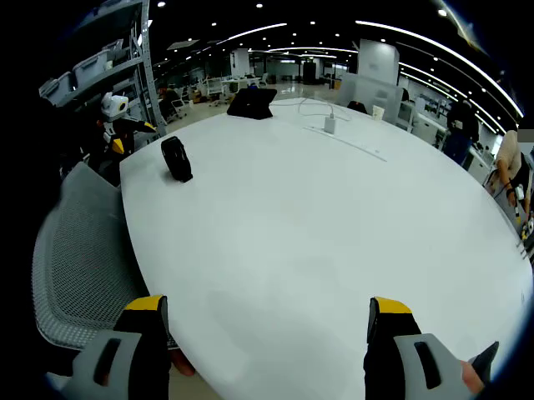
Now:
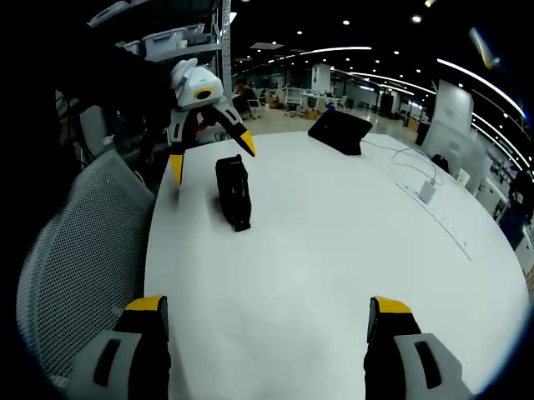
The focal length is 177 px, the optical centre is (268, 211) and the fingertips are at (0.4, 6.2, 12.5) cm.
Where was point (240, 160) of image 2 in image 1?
[176, 137]
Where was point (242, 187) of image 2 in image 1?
[181, 152]
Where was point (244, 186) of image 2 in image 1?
[183, 151]
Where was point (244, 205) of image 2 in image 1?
[185, 164]
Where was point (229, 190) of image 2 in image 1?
[173, 155]
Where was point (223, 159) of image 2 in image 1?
[164, 140]
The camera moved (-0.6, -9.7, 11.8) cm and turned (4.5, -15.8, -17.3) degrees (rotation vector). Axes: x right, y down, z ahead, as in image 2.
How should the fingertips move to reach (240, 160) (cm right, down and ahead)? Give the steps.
Match in image 1: (176, 137)
Lens distortion: too large to triangulate
Depth by eye ≈ 27.4 cm
Right of the camera ≈ -4.5 cm
Down from the camera ≈ -8.2 cm
From the fingertips = (right, down, depth) - fingertips = (-4.5, -8.2, 27.4) - (0.4, 6.2, 12.5) = (-4.9, -14.4, 14.9) cm
Is that point where the fingertips would close? no
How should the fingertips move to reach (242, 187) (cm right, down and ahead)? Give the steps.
Match in image 1: (181, 152)
Lens distortion: too large to triangulate
Depth by eye ≈ 26.5 cm
Right of the camera = (x - centre x) * depth / focal length = (242 - 268) * 26.5 / 177 = -3.9 cm
Down from the camera = (y - centre y) * depth / focal length = (187 - 211) * 26.5 / 177 = -3.6 cm
From the fingertips = (right, down, depth) - fingertips = (-3.9, -3.6, 26.5) - (0.4, 6.2, 12.5) = (-4.3, -9.8, 14.0) cm
Is that point where the fingertips would close? no
